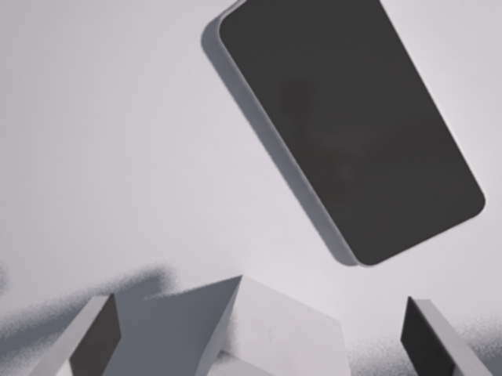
Give the straight-line distance between the phone located at (354,121) and the tool tip.
10.2 cm

Is the spot at pixel (224,247) within a radius of 4 cm around the gripper fingertips? (Y/N)
N

Looking through the wrist camera, do I go up or down to face the spot at pixel (260,78) head-on?
up

Does aligning the hand with the spot at pixel (216,197) involve moving right? (Y/N)
N

what's the forward distance to the spot at pixel (216,197) from the fingertips along the approach axis
9.0 cm

